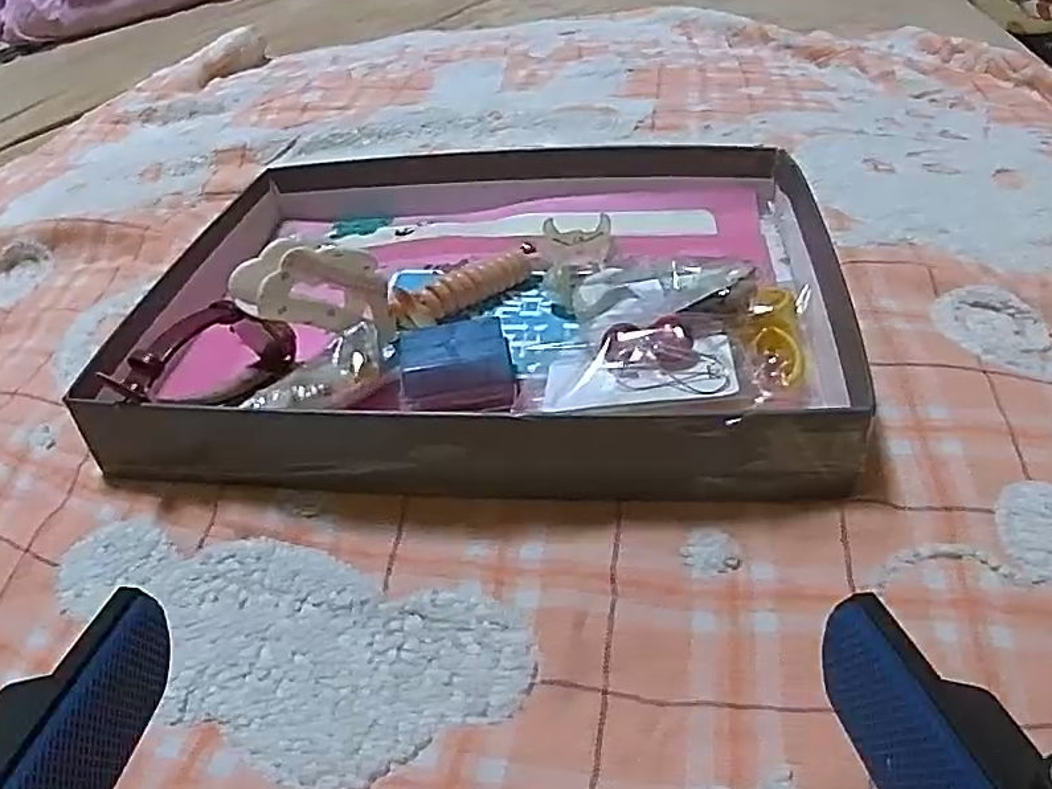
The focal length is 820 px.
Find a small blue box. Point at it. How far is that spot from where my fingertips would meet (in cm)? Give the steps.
Where the fingertips would meet: pixel (502, 601), depth ≈ 12.9 cm
Small blue box: pixel (454, 363), depth ≈ 30.6 cm
Forward = object depth − fingertip depth = 30.6 − 12.9 = 17.7 cm
Right of the fingertips ≈ -1.6 cm
Down from the fingertips ≈ -4.2 cm
Distance = √(forward² + right² + down²) = √(17.7² + (-1.6)² + (-4.2)²) = 18.3 cm
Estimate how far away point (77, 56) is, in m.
1.299
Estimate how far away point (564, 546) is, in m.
0.266
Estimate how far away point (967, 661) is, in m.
0.200
